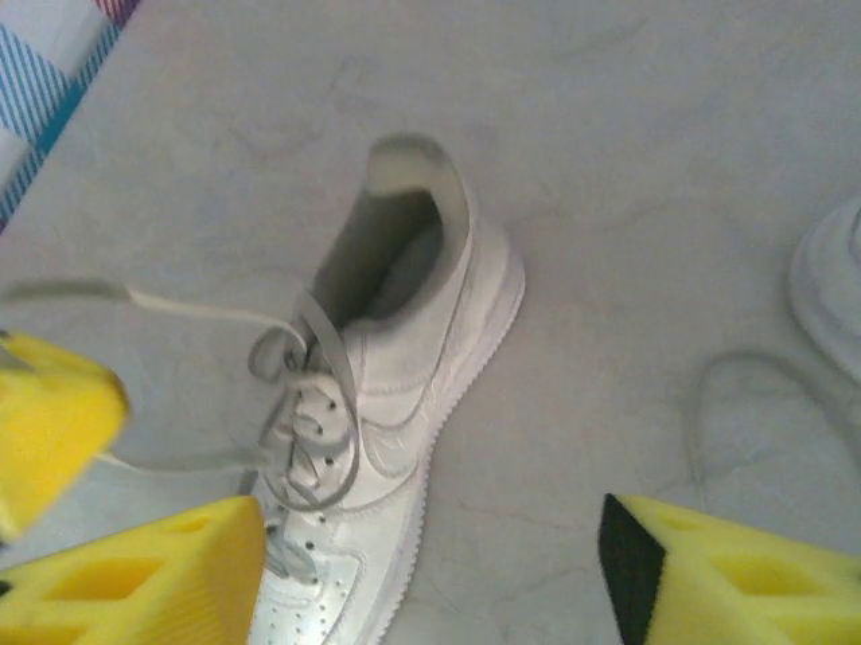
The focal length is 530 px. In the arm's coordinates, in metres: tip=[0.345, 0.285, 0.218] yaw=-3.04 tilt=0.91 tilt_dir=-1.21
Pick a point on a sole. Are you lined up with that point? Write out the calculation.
Sole: pixel (513, 289)
Spot straight below the gripper: (555, 541)
Error right in the picture ≈ -0.006 m
Error up in the picture ≈ 0.127 m
Picture right, in the arm's axes = (cos(yaw), sin(yaw)) = (cos(-3.04), sin(-3.04)) = (-0.995, -0.101)
Picture up, in the arm's axes = (-sin(yaw), cos(yaw)) = (0.101, -0.995)
Move = error right × picture right + error up × picture up = -0.006 × (-0.995, -0.101) + 0.127 × (0.101, -0.995) = (0.019, -0.126) m
Target = tip + move = (0.345, 0.285) + (0.019, -0.126) = (0.364, 0.159) m
Length of the move = √(0.019² + (-0.126)²) = 0.127 m
Lined up (within 0.02 m)? 0.127 ≥ 0.02, so no
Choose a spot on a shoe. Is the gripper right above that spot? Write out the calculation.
Shoe: pixel (351, 453)
Spot straight below the gripper: (555, 541)
Error right in the picture ≈ -0.072 m
Error up in the picture ≈ 0.034 m
Picture right, in the arm's axes = (cos(yaw), sin(yaw)) = (cos(-3.04), sin(-3.04)) = (-0.995, -0.101)
Picture up, in the arm's axes = (-sin(yaw), cos(yaw)) = (0.101, -0.995)
Move = error right × picture right + error up × picture up = -0.072 × (-0.995, -0.101) + 0.034 × (0.101, -0.995) = (0.075, -0.027) m
Target = tip + move = (0.345, 0.285) + (0.075, -0.027) = (0.420, 0.258) m
Length of the move = √(0.075² + (-0.027)²) = 0.080 m
Lined up (within 0.02 m)? 0.080 ≥ 0.02, so no
